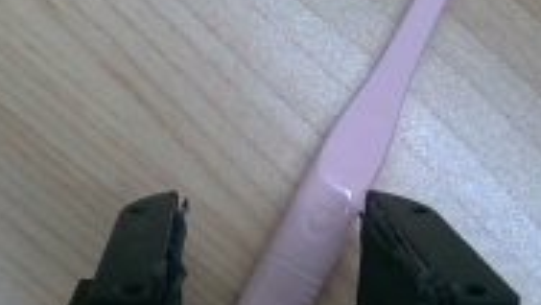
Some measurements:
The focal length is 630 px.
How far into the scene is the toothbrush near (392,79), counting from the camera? about 12.7 centimeters
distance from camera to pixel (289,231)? about 12.4 centimeters
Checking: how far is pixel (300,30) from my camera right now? about 12.9 centimeters
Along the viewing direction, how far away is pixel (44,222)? about 12.4 centimeters
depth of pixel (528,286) about 12.3 centimeters
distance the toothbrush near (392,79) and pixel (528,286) about 4.8 centimeters
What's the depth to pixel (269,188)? about 12.5 centimeters
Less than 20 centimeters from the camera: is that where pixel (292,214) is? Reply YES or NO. YES
